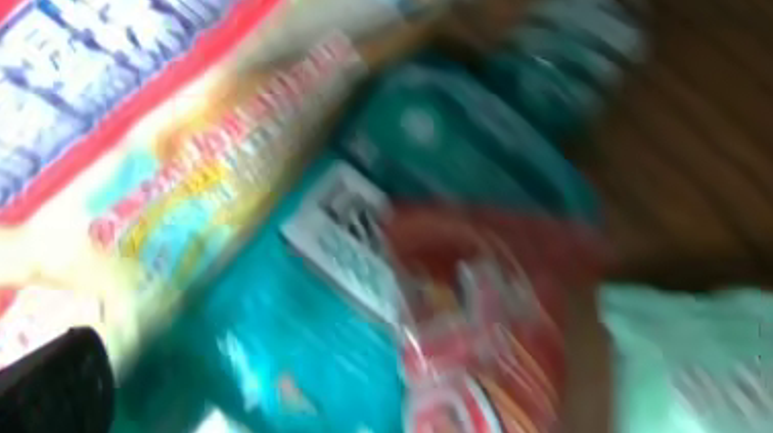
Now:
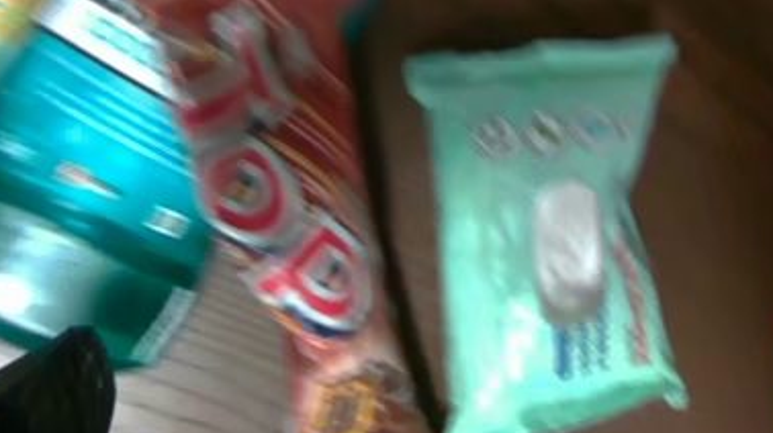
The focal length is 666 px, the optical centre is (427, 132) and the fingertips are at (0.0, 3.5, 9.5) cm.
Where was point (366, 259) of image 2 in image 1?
out of view
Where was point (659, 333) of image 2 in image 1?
out of view
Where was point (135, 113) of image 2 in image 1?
[351, 331]
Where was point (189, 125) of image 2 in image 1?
[406, 357]
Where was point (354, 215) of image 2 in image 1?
out of view
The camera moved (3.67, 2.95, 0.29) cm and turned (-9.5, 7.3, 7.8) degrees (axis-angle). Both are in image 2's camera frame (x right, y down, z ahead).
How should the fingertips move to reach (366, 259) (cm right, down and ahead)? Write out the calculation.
In image 1: out of view, so can't triangulate
Estimated depth ≈ 18.2 cm
Right of the camera = (x - centre x) * depth / focal length = (366 - 427) * 18.2 / 666 = -1.7 cm
Down from the camera = (y - centre y) * depth / focal length = (259 - 132) * 18.2 / 666 = 3.5 cm
Offset = (right, down, depth) - fingertips = (-1.7, 3.5, 18.2) - (0.0, 3.5, 9.5) = (-1.7, 0.0, 8.7) cm
Between the fingers? no
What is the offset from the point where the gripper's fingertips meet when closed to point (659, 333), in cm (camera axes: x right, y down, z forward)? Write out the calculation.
In image 1: out of view, so can't triangulate
Estimated depth ≈ 21.6 cm
Right of the camera = (x - centre x) * depth / focal length = (659 - 427) * 21.6 / 666 = 7.5 cm
Down from the camera = (y - centre y) * depth / focal length = (333 - 132) * 21.6 / 666 = 6.5 cm
Offset = (right, down, depth) - fingertips = (7.5, 6.5, 21.6) - (0.0, 3.5, 9.5) = (7.5, 3.0, 12.1) cm
Between the fingers? no
